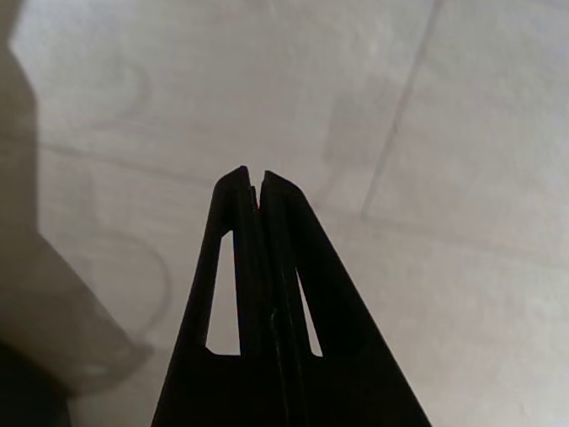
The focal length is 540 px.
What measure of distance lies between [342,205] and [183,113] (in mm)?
149

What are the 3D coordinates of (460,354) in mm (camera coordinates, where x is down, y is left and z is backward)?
(128, -157, -515)

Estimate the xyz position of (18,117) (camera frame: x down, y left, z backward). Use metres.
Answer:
(-0.075, 0.208, -0.400)

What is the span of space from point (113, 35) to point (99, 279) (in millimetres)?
204

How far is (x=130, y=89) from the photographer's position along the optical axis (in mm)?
401

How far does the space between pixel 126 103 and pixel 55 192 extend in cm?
9.7

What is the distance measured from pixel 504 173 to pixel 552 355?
18.7 cm

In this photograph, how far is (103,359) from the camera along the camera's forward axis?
0.483 meters

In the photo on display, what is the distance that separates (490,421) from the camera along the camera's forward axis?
1.781 ft

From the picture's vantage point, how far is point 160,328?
1.568 ft

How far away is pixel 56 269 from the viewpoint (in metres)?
0.448

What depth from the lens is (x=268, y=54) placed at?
403 mm

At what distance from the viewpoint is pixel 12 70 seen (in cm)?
38.7

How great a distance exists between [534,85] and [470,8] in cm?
7.8

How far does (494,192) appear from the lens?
461mm

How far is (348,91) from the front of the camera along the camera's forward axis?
0.419 metres

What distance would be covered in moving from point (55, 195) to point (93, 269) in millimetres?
72

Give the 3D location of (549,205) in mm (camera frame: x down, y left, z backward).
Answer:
(-6, -213, -470)
